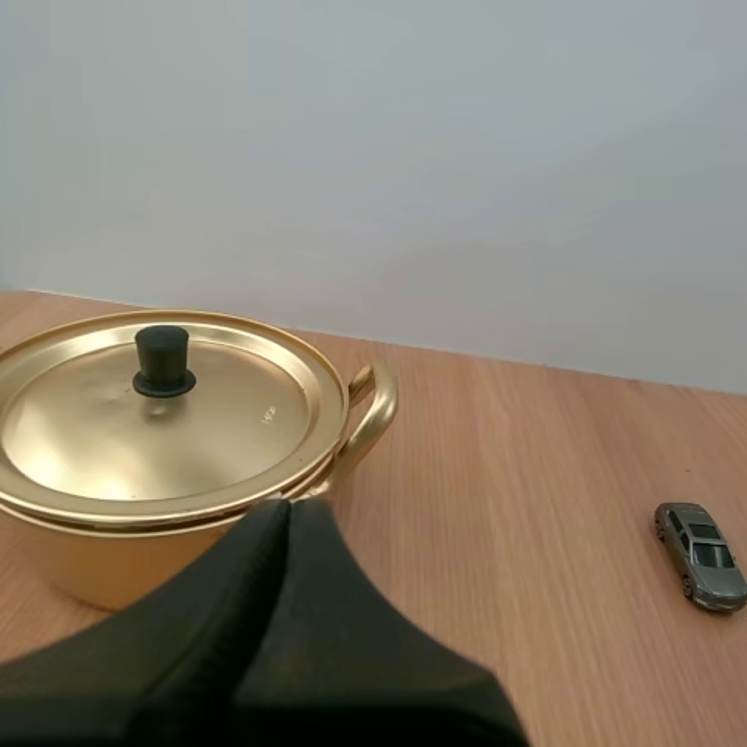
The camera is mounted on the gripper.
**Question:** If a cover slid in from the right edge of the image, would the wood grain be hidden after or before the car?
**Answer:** after

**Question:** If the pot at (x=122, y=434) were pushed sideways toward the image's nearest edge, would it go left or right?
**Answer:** left

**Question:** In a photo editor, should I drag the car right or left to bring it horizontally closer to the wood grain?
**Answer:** left

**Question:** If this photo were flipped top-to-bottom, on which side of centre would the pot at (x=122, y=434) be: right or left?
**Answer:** left

